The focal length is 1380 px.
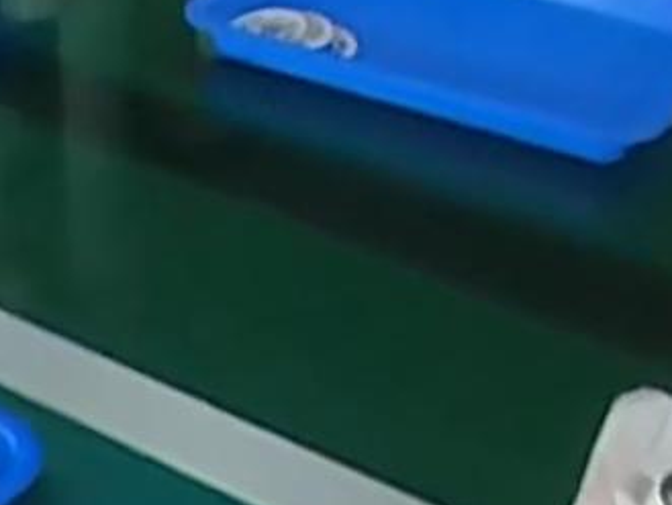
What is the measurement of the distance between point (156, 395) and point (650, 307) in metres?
0.292

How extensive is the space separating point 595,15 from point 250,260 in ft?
1.077

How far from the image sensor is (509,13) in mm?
1034

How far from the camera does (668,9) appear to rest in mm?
1032

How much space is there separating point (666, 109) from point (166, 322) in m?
0.529

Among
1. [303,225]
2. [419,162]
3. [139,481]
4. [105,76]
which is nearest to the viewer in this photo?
[139,481]

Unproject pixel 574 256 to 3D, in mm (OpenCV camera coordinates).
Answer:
(144, 2, 831)

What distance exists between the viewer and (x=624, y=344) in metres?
0.817

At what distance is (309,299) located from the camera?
103.3 cm

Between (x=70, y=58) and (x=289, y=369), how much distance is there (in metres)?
0.328

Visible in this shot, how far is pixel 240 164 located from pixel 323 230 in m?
0.104

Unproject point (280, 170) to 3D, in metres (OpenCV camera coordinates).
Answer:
(-0.040, -0.059, 0.989)

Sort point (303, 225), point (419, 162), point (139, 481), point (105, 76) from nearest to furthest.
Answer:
point (139, 481), point (419, 162), point (303, 225), point (105, 76)

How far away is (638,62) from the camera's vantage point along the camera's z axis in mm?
953

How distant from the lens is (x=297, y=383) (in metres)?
1.082

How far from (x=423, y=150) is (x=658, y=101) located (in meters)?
0.156

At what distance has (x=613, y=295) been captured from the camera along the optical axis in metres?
0.814

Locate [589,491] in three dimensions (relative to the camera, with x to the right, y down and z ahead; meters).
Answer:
(0.088, 0.083, 0.483)

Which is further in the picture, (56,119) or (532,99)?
(56,119)

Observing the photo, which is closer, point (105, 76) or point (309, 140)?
point (309, 140)

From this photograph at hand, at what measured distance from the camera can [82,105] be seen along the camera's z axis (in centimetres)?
120.0

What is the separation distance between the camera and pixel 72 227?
4.159ft

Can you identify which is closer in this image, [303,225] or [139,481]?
[139,481]
